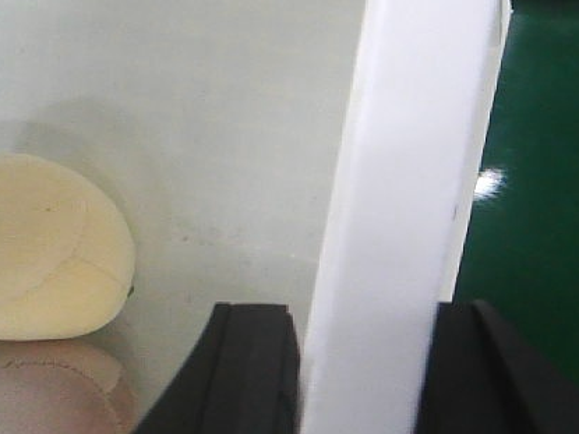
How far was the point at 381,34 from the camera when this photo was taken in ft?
0.262

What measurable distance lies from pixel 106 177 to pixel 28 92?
0.190 ft

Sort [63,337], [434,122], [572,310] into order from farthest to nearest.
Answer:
[572,310] > [63,337] > [434,122]

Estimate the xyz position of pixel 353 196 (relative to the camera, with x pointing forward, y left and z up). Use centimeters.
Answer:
(8.3, -0.8, 0.2)

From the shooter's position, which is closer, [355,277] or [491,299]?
[355,277]

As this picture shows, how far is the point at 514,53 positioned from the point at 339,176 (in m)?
0.368

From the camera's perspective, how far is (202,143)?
33.3 cm

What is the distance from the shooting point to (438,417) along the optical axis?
8.6 centimetres

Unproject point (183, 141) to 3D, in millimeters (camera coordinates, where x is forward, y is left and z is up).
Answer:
(334, 50, 36)

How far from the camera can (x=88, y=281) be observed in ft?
0.930

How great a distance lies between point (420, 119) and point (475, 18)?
0.044 feet

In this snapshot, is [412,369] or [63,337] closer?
[412,369]

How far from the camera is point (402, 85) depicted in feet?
0.263

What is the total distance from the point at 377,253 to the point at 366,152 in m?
0.012

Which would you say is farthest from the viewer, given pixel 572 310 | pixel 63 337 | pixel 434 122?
pixel 572 310

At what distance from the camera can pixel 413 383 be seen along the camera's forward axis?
86 millimetres

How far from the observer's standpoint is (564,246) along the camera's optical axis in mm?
409

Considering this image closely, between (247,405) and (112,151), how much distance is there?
0.270 m

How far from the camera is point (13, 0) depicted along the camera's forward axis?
1.135 ft

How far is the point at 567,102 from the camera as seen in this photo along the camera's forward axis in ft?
1.334

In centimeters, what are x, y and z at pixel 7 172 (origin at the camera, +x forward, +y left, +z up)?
(28.1, 10.9, 1.8)

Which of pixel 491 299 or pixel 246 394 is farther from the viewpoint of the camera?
pixel 491 299

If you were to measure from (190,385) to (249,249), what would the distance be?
237 millimetres
